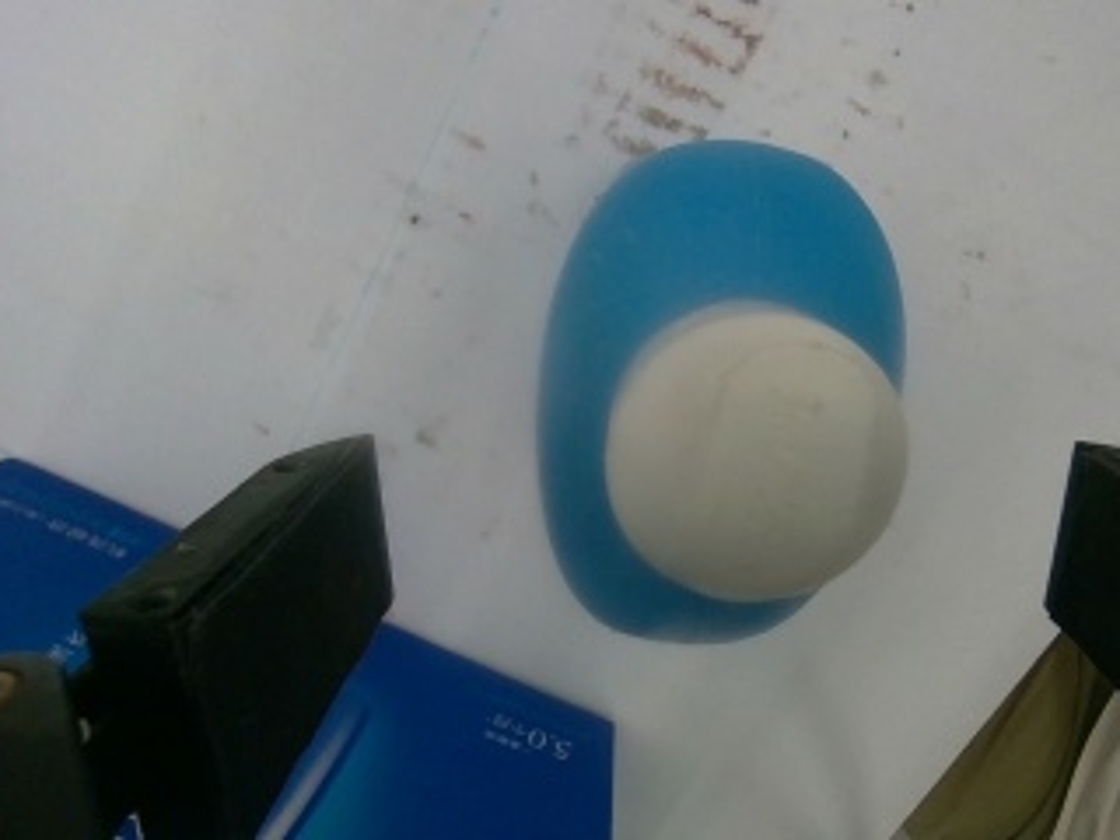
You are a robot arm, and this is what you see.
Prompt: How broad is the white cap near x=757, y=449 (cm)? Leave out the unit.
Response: 3.0

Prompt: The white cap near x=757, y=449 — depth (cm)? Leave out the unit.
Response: 7.0

